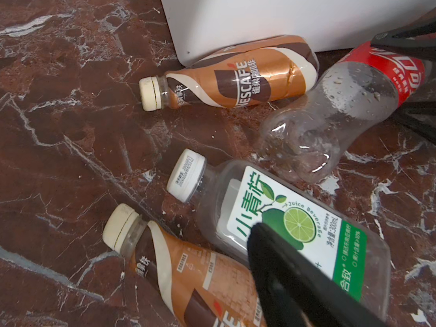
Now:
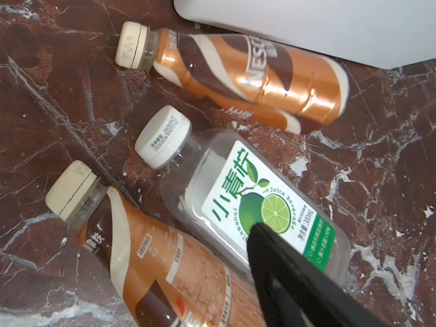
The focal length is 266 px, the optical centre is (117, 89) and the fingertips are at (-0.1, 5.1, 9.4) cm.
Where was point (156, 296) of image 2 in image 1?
[197, 301]
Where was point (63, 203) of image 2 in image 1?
[115, 237]
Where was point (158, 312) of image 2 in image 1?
[201, 314]
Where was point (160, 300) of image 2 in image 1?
[200, 304]
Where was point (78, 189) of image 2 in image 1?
[125, 224]
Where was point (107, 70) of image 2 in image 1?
[137, 130]
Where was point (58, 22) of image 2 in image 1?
[95, 103]
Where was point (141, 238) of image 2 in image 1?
[179, 257]
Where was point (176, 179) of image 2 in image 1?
[203, 208]
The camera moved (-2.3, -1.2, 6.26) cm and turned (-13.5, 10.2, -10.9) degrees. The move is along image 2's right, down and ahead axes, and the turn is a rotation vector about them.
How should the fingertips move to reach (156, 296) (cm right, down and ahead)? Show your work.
In image 1: (197, 301)
Lens distortion: small
Without the rotation = (197, 301) rotated by (13.5, -10.2, 10.9) degrees = (111, 215)
Parallax in y = 215 − 296 = -81 px
Pixels from centre = 215 − 89 = 126 px
Depth = (focal length × move down − pixels from centre × move ahead) / parallax = (266 × (-1.2) − 126 × 6.26) / (-81) = (-319.2 − 788.76) / (-81) = -1107.96 / (-81) = 13.7 cm
Right of the camera ≈ 2.0 cm
Down from the camera ≈ 10.0 cm
Offset = (right, down, depth) − fingertips = (2.0, 10.0, 13.7) − (-0.1, 5.1, 9.4) = (2.1, 4.9, 4.3) cm
Between the fingers? no
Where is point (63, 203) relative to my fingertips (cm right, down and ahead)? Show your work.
In image 1: (115, 237)
Lens distortion: small, but non-square pixels can throw off triangulation
Estimated depth ≈ 15.5 cm
Right of the camera ≈ -3.2 cm
Down from the camera ≈ 6.2 cm
Offset = (right, down, depth) − fingertips = (-3.2, 6.2, 15.5) − (-0.1, 5.1, 9.4) = (-3.1, 1.1, 6.1) cm
Between the fingers? no
